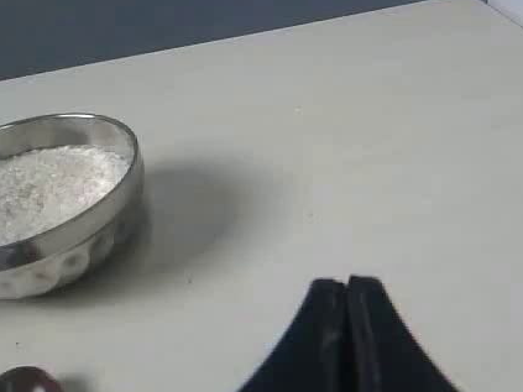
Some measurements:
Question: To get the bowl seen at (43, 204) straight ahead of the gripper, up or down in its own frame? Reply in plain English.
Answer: To aim directly at the bowl seen at (43, 204), the end effector must shift, in its own frame, down.

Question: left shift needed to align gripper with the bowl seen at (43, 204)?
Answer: yes

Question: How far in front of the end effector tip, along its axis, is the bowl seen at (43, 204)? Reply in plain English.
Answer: In the pointing direction, the distance still to close between the jaws and the bowl seen at (43, 204) is 25.9 centimeters.

